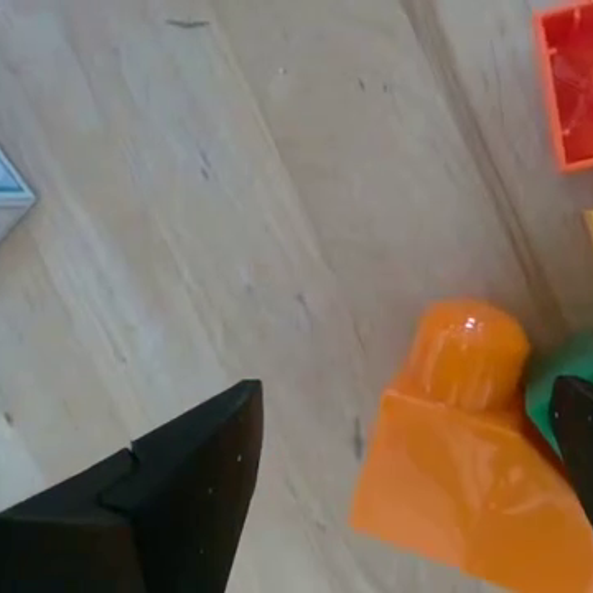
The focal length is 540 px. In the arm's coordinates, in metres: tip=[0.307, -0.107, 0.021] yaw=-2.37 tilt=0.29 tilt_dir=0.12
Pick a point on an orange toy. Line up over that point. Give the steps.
Orange toy: at (468, 453)
Spot straight below the gripper: (407, 395)
Offset right in the image ≈ 0.013 m
Offset up in the image ≈ -0.011 m
Image right, in the arm's axes = (cos(yaw), sin(yaw)) = (cos(-2.37), sin(-2.37)) = (-0.717, -0.697)
Image up, in the arm's axes = (-sin(yaw), cos(yaw)) = (0.697, -0.717)
Move = offset right × image right + offset up × image up = 0.013 × (-0.717, -0.697) + (-0.011) × (0.697, -0.717) = (-0.017, -0.001) m
New position = tip + move = (0.307, -0.107) + (-0.017, -0.001) = (0.290, -0.108) m
Length of the move = √((-0.017)² + (-0.001)²) = 0.017 m
Lined up already (within 0.02 m)? 0.017 < 0.02, so yes
